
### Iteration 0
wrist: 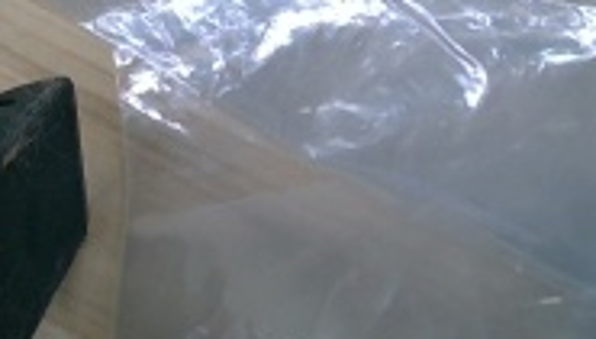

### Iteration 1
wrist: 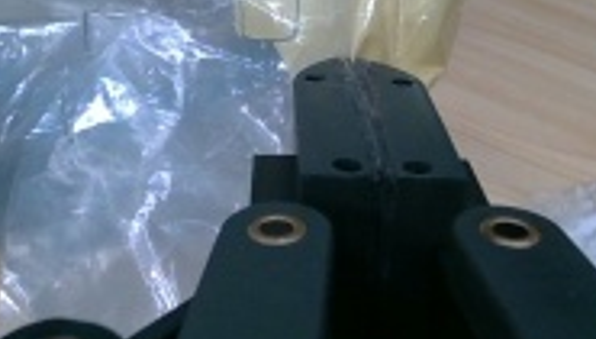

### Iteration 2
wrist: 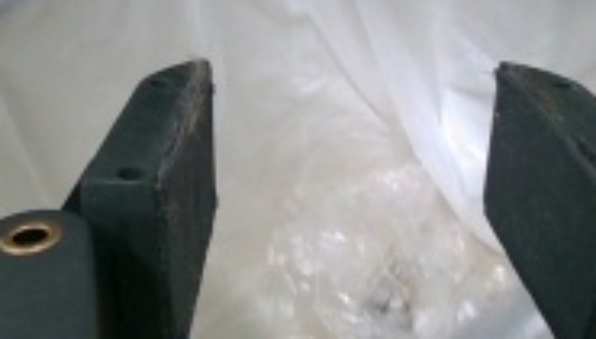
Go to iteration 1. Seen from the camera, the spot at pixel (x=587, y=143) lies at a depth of 36 cm.
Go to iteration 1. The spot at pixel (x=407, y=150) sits 9 cm from the camera.
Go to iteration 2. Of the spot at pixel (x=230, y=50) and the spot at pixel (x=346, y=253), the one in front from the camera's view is the spot at pixel (x=230, y=50).
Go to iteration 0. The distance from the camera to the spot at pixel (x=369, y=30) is 10 cm.
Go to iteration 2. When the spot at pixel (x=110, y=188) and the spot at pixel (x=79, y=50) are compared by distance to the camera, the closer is the spot at pixel (x=110, y=188).
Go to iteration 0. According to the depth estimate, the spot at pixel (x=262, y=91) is 10 cm from the camera.
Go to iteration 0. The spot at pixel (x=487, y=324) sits 8 cm from the camera.
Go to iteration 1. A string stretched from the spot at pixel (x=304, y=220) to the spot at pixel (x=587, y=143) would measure 32 cm.
